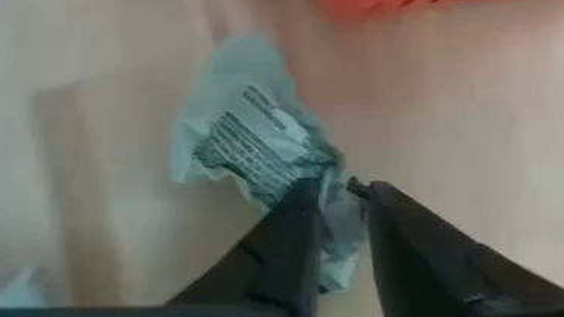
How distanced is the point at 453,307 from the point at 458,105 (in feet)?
0.174

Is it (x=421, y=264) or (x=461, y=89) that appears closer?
(x=421, y=264)

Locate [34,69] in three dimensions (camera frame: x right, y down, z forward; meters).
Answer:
(-0.047, -0.017, 0.096)

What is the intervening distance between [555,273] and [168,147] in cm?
8.2

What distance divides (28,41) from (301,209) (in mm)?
61

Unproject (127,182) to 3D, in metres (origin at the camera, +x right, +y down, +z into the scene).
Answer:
(-0.029, 0.004, 0.096)

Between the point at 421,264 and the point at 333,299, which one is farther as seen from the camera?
the point at 333,299

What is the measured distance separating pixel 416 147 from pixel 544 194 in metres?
0.028

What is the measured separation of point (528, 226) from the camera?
100 mm

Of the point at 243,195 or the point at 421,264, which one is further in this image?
the point at 243,195

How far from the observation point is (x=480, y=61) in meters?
0.103

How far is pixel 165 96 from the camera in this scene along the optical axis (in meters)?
0.098

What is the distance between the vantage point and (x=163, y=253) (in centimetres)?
9.7

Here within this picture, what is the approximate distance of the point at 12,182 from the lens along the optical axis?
95 millimetres

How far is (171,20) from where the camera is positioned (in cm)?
9.8

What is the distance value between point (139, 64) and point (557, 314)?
82 millimetres

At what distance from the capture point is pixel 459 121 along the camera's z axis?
0.103 metres

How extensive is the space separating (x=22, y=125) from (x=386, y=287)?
0.075 metres

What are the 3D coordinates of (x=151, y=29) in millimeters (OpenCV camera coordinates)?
(-26, -26, 98)

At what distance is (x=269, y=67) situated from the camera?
0.310 ft

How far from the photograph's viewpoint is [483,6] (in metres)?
0.103
